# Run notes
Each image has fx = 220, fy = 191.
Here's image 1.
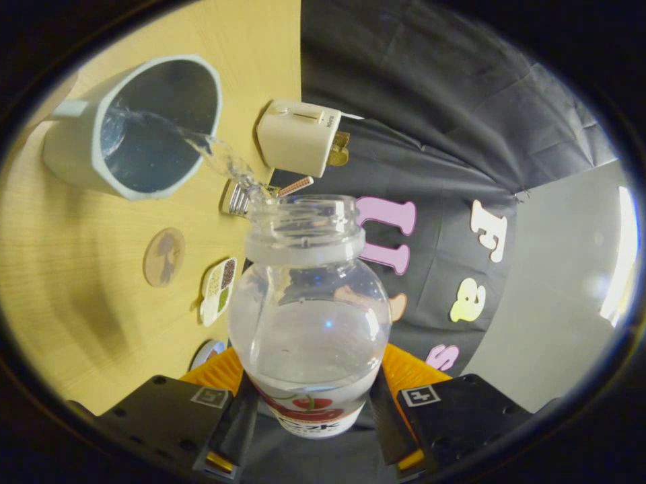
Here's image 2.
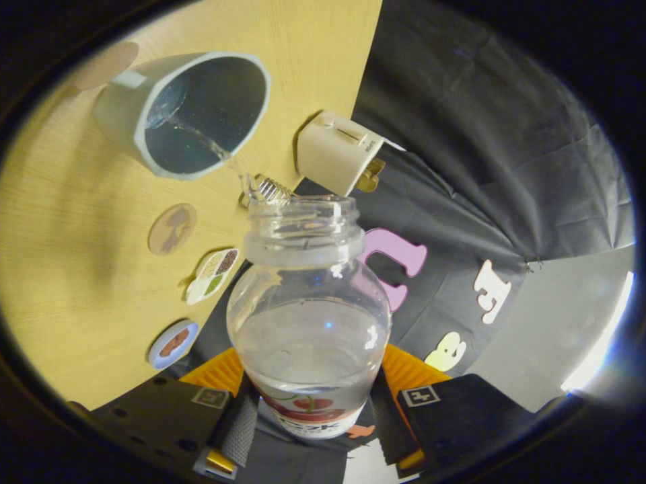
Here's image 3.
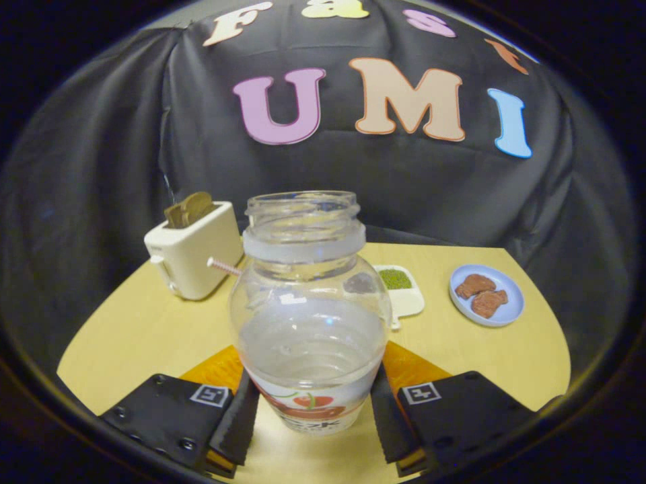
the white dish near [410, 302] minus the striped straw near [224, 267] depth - 9.2 cm.
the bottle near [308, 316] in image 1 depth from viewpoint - 7.4 cm.
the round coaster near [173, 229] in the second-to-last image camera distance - 26.2 cm.
